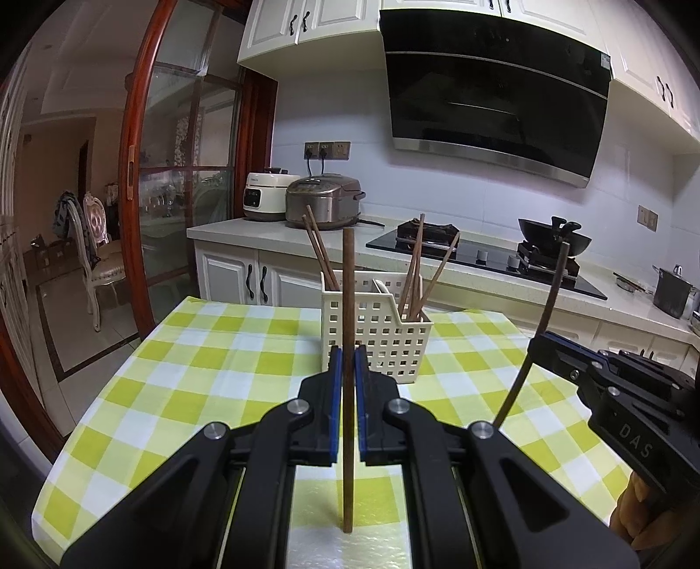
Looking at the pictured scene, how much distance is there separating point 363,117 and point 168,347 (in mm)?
1261

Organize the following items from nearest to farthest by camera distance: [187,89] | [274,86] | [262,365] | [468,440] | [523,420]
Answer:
1. [468,440]
2. [523,420]
3. [262,365]
4. [187,89]
5. [274,86]

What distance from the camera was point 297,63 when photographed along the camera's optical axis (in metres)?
0.977

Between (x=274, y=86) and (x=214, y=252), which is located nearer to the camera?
(x=214, y=252)

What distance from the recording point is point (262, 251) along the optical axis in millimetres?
878

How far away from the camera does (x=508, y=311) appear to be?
2.065 ft

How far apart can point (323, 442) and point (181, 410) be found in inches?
12.50

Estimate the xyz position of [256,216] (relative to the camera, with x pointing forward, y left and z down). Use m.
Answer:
(1.150, 0.423, -0.327)

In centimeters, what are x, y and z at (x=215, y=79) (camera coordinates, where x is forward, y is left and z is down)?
(95.4, 69.0, -108.4)

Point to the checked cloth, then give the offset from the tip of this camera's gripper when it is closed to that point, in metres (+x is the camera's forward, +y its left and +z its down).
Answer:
[197,372], offset (0.223, 0.232, 0.094)

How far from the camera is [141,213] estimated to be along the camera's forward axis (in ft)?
2.830

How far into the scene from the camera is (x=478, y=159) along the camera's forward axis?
0.955m

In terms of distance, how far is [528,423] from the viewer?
0.950 ft

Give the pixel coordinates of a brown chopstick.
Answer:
(348, 307)

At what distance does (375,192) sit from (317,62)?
2.452ft

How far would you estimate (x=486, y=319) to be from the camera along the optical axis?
0.600 metres

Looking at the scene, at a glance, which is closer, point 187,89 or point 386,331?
point 386,331

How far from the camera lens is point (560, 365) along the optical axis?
0.369ft

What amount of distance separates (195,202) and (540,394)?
1.501m

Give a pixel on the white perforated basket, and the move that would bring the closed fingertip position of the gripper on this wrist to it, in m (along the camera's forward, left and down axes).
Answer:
(376, 337), offset (0.210, -0.036, 0.028)
